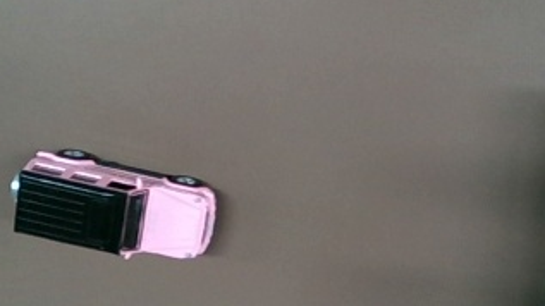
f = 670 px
**what length is the toy car
(Unit: cm)**
Based on the photo, the length of the toy car is estimated at 12.5cm.

